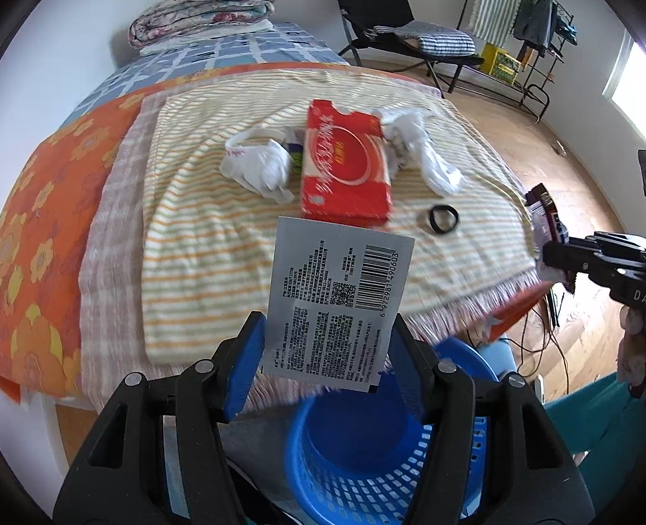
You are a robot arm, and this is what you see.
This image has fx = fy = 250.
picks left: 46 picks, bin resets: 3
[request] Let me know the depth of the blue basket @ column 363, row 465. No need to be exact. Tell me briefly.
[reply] Depth: 13 in.
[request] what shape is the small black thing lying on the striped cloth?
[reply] It's a round ring with an open middle.
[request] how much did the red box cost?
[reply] I can't tell its price from the photo.
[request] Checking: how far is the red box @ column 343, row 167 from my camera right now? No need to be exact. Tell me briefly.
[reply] The camera is 9 in from the red box @ column 343, row 167.
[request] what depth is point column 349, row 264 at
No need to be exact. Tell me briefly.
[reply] 4 in or so.
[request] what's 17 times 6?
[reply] 102
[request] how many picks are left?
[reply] 46 picks
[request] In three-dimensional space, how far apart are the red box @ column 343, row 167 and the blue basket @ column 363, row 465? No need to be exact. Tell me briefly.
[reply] Roughly 18 in.
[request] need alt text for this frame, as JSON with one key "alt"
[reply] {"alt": "Black gripper holding a printed packet with a barcode above a blue basket, with a red box and white plastic bags on a striped cloth behind it"}
